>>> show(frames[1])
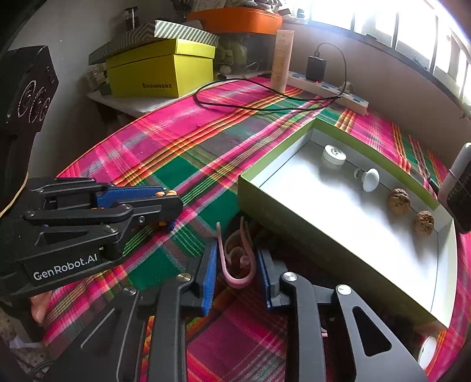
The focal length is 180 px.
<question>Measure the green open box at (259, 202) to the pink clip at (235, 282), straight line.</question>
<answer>5.5cm</answer>
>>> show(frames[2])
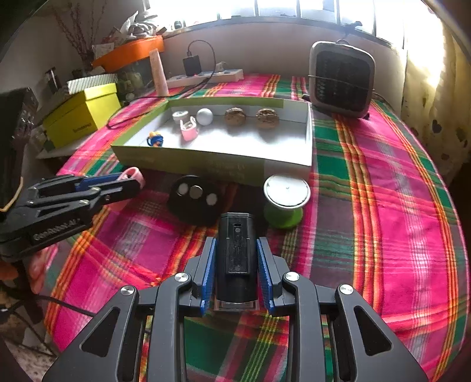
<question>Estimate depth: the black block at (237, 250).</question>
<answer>10.7cm</answer>
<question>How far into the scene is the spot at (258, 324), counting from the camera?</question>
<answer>9.5cm</answer>
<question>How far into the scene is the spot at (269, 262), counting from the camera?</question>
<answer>9.0cm</answer>
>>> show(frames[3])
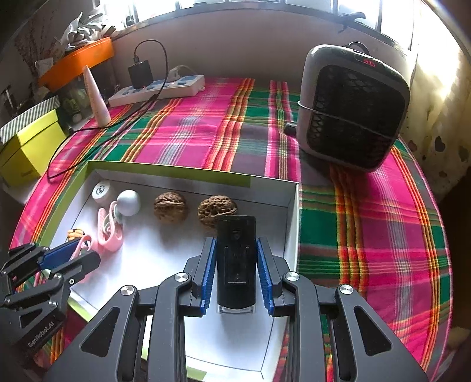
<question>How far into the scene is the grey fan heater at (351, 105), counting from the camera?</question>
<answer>12.6cm</answer>
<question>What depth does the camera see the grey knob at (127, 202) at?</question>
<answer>14.7cm</answer>
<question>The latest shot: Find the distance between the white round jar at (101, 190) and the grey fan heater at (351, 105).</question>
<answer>26.6cm</answer>
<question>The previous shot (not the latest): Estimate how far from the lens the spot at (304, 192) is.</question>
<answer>12.2cm</answer>
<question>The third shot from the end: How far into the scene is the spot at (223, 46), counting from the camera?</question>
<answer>38.5cm</answer>
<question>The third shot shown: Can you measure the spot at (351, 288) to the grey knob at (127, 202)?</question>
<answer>17.8cm</answer>
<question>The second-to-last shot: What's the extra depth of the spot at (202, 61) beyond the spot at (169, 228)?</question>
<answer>37.6cm</answer>
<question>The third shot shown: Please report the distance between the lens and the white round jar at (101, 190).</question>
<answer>16.0cm</answer>
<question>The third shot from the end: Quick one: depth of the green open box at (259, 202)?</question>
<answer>12.2cm</answer>
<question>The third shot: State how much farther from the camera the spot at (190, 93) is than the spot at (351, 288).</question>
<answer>24.9cm</answer>
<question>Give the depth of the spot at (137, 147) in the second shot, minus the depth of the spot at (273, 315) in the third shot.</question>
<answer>11.3cm</answer>
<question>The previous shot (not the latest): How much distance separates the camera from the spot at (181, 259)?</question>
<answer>13.1cm</answer>
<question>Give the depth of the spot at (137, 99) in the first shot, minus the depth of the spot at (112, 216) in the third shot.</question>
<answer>19.2cm</answer>
